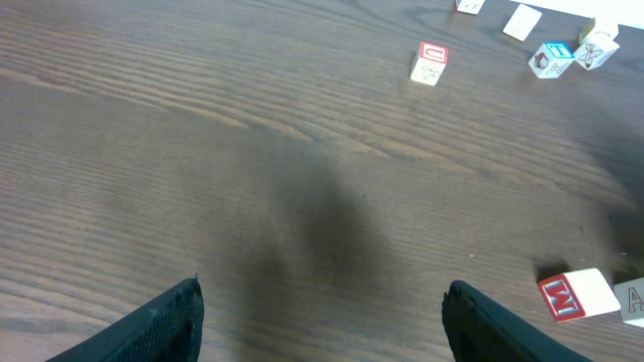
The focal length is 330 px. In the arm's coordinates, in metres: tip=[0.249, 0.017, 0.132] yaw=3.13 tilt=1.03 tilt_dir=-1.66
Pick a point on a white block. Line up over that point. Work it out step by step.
White block: pixel (553, 58)
Spot straight below the gripper: (292, 347)
Error right in the image ≈ 0.283 m
Error up in the image ≈ 0.304 m
Image right, in the arm's axes = (cos(yaw), sin(yaw)) = (cos(3.13), sin(3.13)) = (-1.000, 0.012)
Image up, in the arm's axes = (-sin(yaw), cos(yaw)) = (-0.012, -1.000)
Move = error right × image right + error up × image up = 0.283 × (-1.000, 0.012) + 0.304 × (-0.012, -1.000) = (-0.287, -0.301) m
New position = tip + move = (0.249, 0.017) + (-0.287, -0.301) = (-0.038, -0.284) m
Length of the move = √((-0.287)² + (-0.301)²) = 0.416 m
Lined up before moving (within 0.02 m)? 0.416 ≥ 0.02, so no
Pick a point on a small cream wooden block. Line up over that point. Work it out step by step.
Small cream wooden block: pixel (430, 63)
Spot straight below the gripper: (292, 347)
Error right in the image ≈ 0.127 m
Error up in the image ≈ 0.270 m
Image right, in the arm's axes = (cos(yaw), sin(yaw)) = (cos(3.13), sin(3.13)) = (-1.000, 0.012)
Image up, in the arm's axes = (-sin(yaw), cos(yaw)) = (-0.012, -1.000)
Move = error right × image right + error up × image up = 0.127 × (-1.000, 0.012) + 0.270 × (-0.012, -1.000) = (-0.130, -0.268) m
New position = tip + move = (0.249, 0.017) + (-0.130, -0.268) = (0.119, -0.251) m
Length of the move = √((-0.130)² + (-0.268)²) = 0.298 m
Lined up before moving (within 0.02 m)? 0.298 ≥ 0.02, so no
